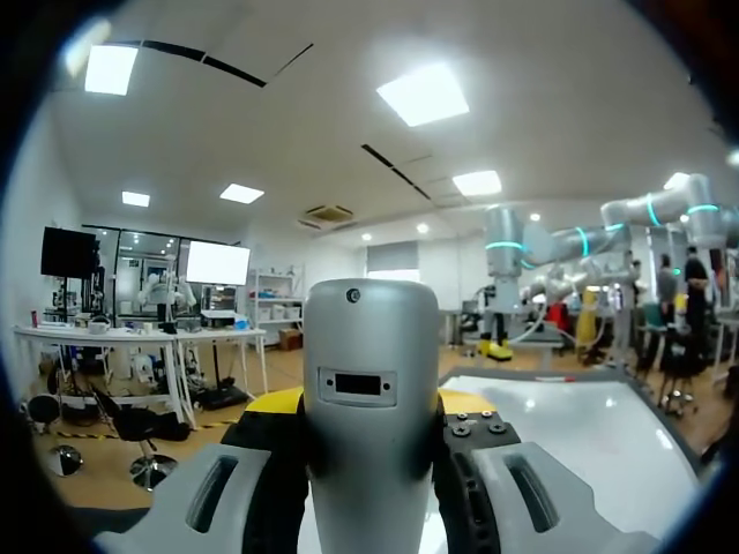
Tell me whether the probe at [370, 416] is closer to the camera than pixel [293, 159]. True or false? true
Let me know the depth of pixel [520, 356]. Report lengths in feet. 10.5
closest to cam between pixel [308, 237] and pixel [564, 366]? pixel [564, 366]
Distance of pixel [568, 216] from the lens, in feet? 11.1
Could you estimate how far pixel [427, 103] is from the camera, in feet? 5.1
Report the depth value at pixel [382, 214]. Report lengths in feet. 14.8
